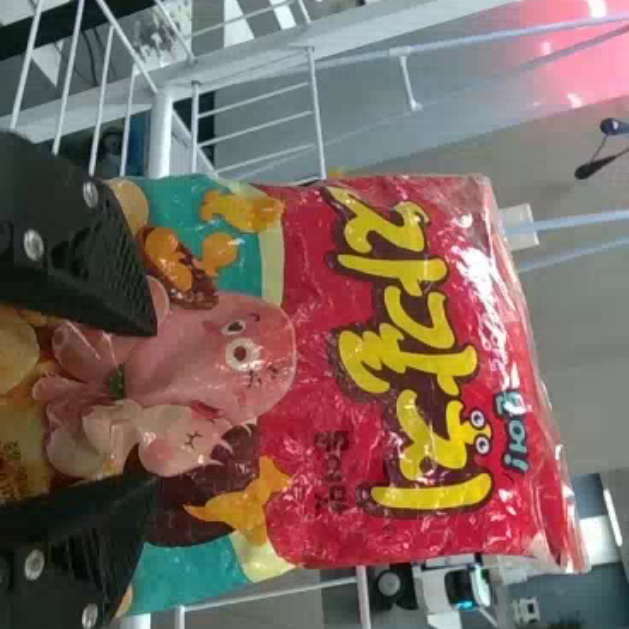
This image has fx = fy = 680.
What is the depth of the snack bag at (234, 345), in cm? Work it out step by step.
Actual span ≈ 13.5 cm
Edge pixels: (219, 179), (257, 579)
Span in the image = √((257 − 219)² + (579 − 179)²) = 402 px
Distance from the camera = focal length × actual span ÷ span in the image = 680 × 13.5 ÷ 402 = 22.8 cm
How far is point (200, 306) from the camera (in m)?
0.212
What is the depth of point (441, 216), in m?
0.263
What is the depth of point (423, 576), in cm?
418.5
